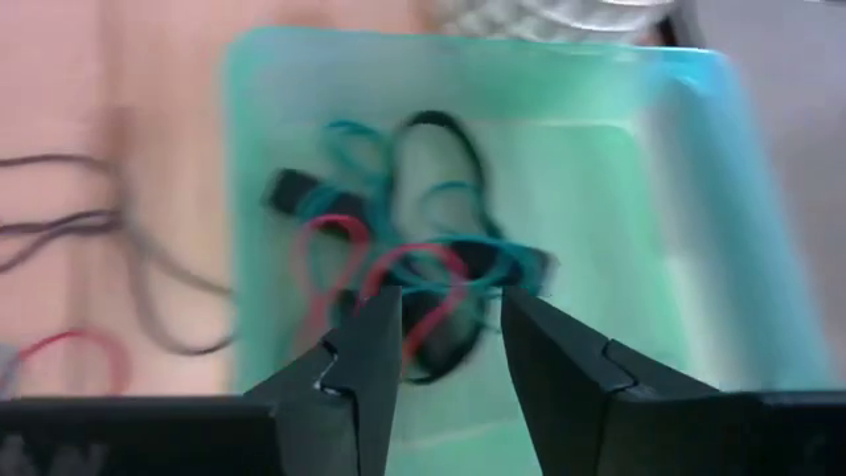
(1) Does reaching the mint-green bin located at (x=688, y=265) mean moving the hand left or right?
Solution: Right, that's it.
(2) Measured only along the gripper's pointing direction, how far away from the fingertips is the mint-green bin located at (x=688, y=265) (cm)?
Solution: Approximately 14.9 centimetres.
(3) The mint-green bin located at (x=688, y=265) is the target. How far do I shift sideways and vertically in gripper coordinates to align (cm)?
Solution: It's 15.7 centimetres right and 5.6 centimetres down in the gripper's frame.
